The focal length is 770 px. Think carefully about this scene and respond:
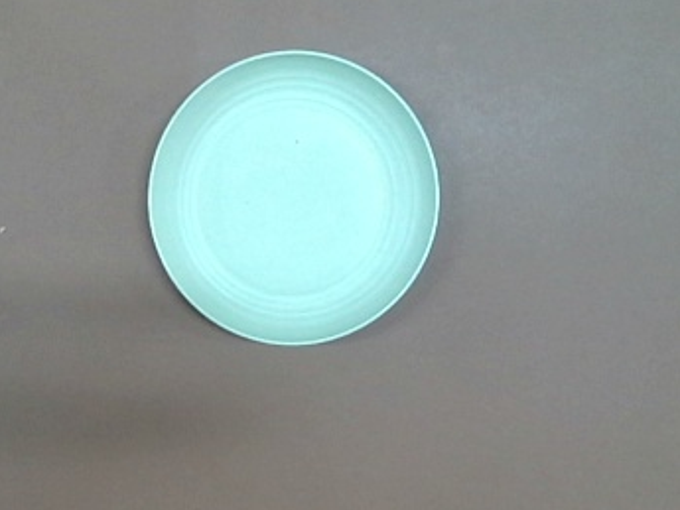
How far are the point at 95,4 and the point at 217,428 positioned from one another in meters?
0.350

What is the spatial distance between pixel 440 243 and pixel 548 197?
91mm

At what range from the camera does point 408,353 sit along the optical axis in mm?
630

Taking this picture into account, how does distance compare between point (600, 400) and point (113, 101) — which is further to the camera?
point (600, 400)

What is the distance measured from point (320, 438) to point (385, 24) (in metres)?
0.333

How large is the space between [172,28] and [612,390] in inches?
18.02

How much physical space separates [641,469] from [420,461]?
186 mm

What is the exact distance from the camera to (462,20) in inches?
24.17

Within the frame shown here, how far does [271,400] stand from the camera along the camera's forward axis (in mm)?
625

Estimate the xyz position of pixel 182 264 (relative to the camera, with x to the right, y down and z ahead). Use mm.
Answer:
(-126, 8, 603)

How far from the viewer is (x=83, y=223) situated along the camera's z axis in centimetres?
60.7

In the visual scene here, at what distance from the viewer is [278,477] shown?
2.063 feet

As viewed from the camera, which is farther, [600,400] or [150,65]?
[600,400]

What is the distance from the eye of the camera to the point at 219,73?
59.0 centimetres

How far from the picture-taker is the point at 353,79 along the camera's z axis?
0.605 metres

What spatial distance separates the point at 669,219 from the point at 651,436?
17.9 cm

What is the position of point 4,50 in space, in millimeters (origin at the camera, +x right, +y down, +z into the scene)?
(-263, -160, 594)

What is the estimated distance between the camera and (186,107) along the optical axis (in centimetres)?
59.1

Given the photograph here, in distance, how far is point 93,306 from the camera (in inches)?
24.09

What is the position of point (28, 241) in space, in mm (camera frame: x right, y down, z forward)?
(-254, -11, 606)
